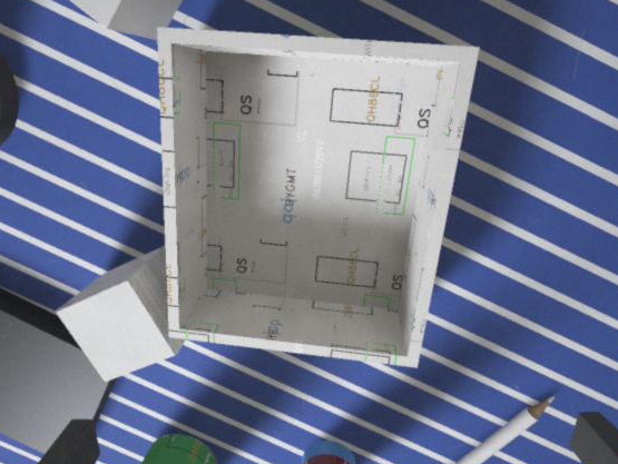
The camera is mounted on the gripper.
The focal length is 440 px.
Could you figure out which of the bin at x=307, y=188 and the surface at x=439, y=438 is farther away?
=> When the bin at x=307, y=188 and the surface at x=439, y=438 are compared by camera distance, the farther is the surface at x=439, y=438.
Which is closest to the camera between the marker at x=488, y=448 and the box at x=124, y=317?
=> In the depth comparison of the marker at x=488, y=448 and the box at x=124, y=317, the closer one is the box.
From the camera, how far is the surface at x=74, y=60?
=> The surface at x=74, y=60 lies at roughly 0.294m from the camera.
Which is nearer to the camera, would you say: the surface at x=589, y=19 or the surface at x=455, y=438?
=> From the camera's viewpoint, the closer of the surface at x=589, y=19 and the surface at x=455, y=438 is the surface at x=589, y=19.
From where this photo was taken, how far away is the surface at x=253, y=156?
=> Seen from the camera, the surface at x=253, y=156 lies at a depth of 0.301m.
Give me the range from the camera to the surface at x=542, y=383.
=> The depth at the surface at x=542, y=383 is 0.342m.
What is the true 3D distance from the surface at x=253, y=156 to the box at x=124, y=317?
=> The actual distance between the surface at x=253, y=156 and the box at x=124, y=317 is close to 0.137m.
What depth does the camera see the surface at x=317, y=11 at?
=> The z-distance from the camera to the surface at x=317, y=11 is 0.273m.
